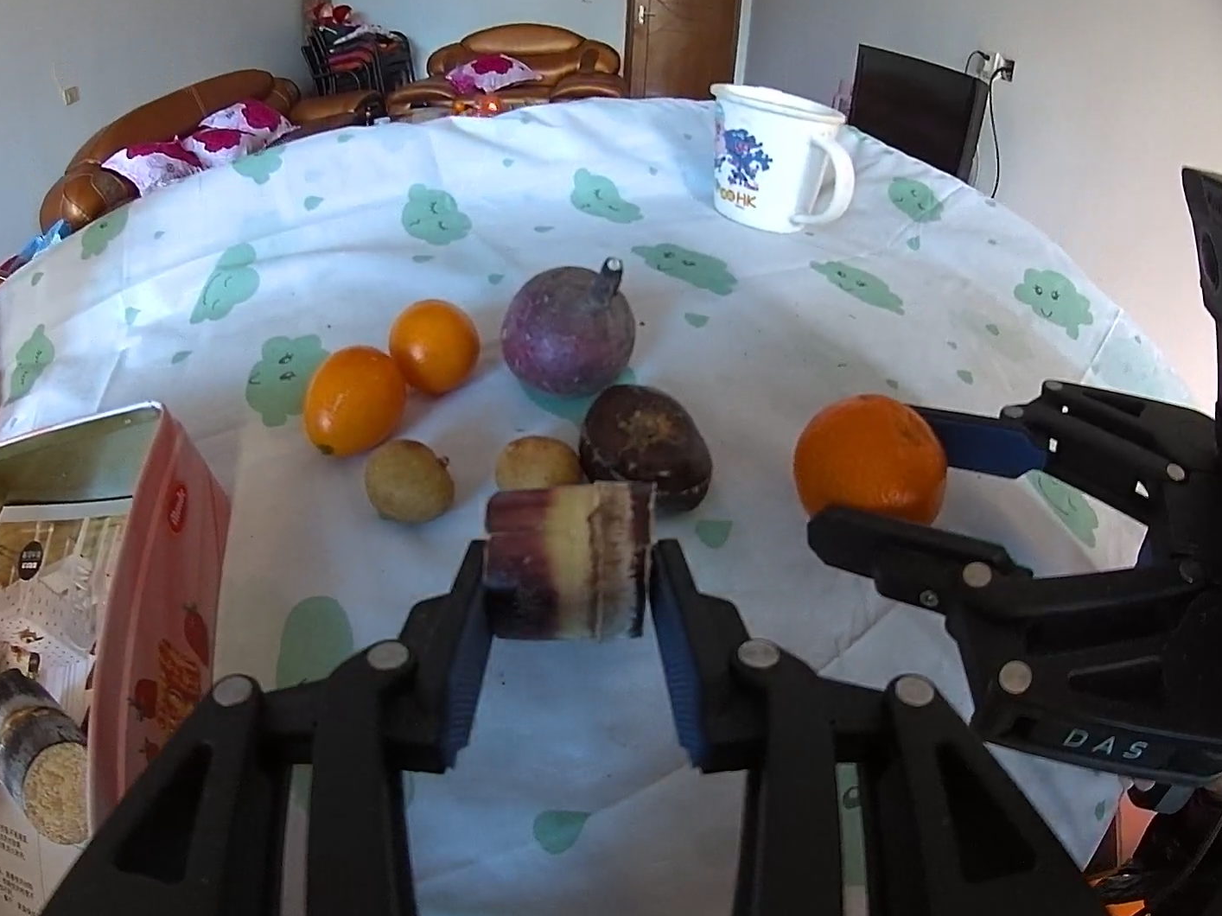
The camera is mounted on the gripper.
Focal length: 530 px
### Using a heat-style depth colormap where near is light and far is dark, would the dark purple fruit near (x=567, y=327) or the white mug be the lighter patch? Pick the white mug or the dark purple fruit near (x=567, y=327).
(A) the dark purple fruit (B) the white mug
(A)

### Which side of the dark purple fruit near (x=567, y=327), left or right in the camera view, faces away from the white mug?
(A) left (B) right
(A)

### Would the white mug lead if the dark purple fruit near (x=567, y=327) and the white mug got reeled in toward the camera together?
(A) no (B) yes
(A)

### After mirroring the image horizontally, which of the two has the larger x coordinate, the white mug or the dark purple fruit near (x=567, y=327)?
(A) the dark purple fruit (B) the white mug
(A)

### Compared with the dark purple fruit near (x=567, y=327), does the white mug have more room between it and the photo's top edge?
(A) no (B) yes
(A)

